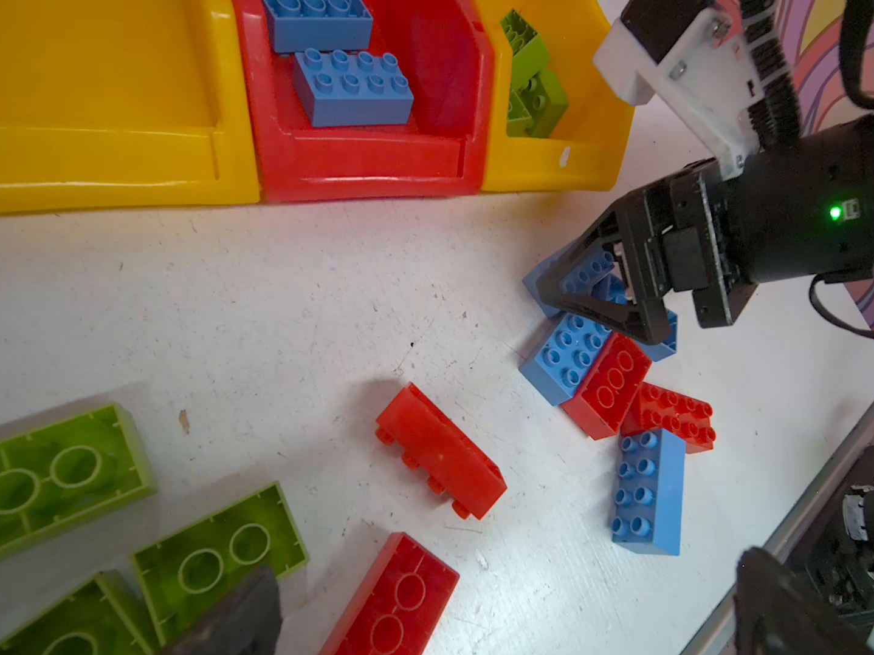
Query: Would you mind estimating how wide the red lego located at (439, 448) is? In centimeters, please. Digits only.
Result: 2
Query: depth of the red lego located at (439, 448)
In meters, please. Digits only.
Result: 0.18
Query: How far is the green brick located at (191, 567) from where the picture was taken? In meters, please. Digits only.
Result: 0.14
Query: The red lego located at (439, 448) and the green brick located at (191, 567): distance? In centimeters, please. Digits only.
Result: 10
